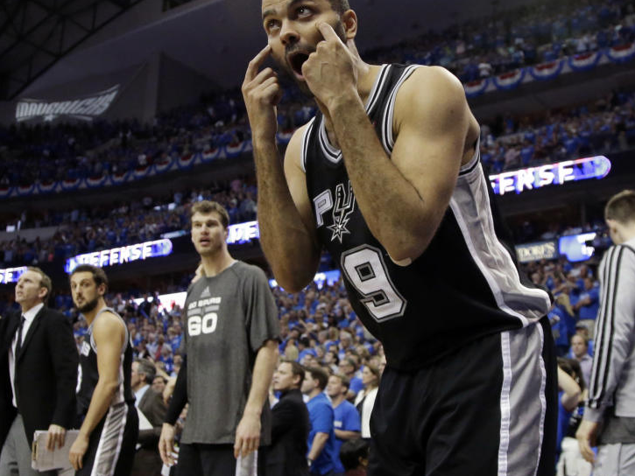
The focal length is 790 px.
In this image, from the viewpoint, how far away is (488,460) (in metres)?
1.69

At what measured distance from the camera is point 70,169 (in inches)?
1373

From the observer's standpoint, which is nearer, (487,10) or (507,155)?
(507,155)

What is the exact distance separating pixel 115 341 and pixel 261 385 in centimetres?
106

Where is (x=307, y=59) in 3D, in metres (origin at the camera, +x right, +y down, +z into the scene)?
(-0.02, -0.40, 1.78)

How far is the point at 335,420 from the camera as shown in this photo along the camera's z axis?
7228 millimetres

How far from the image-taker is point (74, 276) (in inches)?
183

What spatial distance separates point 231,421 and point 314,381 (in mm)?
3371

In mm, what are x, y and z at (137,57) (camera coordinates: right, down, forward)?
(-8254, -8272, 36140)

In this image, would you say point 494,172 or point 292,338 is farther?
point 494,172

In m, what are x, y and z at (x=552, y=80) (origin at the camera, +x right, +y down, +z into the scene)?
(7.25, -4.88, 24.57)

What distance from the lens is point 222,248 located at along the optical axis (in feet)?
14.0

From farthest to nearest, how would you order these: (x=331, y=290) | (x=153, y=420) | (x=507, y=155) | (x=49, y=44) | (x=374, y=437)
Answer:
(x=49, y=44) > (x=507, y=155) > (x=331, y=290) > (x=153, y=420) > (x=374, y=437)

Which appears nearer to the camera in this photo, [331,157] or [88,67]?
[331,157]

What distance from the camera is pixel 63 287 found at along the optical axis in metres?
32.0

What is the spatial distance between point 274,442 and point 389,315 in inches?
166

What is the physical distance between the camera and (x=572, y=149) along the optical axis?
21053mm

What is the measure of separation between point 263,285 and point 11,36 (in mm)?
35134

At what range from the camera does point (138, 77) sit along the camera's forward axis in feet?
119

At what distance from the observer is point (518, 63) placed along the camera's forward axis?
82.6ft

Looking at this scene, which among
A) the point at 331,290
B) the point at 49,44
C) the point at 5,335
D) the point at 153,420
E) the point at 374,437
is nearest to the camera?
the point at 374,437

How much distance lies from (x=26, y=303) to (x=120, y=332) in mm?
776

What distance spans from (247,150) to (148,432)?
24.1m
